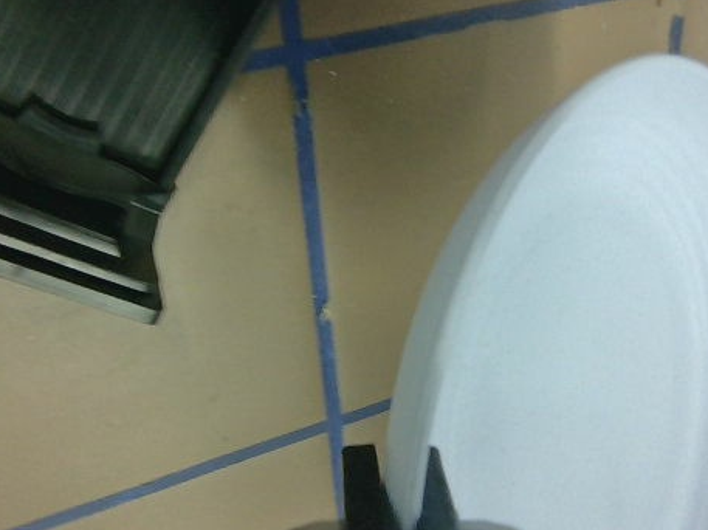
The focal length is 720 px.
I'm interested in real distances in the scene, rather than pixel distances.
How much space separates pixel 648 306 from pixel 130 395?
10.88 inches

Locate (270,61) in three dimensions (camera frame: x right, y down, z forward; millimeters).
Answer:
(-41, -99, 343)

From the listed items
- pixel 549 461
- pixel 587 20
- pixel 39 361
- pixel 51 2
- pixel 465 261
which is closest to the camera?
pixel 465 261

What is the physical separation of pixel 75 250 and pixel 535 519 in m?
0.19

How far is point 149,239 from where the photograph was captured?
0.32m

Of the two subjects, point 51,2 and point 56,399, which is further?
point 56,399

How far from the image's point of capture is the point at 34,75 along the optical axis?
0.960 feet

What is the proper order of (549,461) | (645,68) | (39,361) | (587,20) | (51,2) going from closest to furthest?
(645,68) → (549,461) → (51,2) → (39,361) → (587,20)

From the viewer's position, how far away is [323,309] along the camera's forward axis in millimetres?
421

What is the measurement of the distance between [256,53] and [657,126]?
0.20 metres

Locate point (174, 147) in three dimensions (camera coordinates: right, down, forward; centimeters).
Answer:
(-8.4, -5.4, 33.0)

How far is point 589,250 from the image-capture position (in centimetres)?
20.8

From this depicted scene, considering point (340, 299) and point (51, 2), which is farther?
point (340, 299)

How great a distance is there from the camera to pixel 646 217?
219mm

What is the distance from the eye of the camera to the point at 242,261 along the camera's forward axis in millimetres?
385

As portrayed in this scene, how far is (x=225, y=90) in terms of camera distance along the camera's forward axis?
32.9cm

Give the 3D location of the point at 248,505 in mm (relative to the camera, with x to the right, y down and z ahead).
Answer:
(-68, 154, 466)

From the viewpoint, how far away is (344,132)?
0.38 metres

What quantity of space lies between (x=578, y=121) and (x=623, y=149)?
0.03 m

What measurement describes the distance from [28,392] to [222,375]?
0.10 meters

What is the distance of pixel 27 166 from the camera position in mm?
286

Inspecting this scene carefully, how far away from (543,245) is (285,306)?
23.4cm

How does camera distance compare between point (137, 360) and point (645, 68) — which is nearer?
point (645, 68)
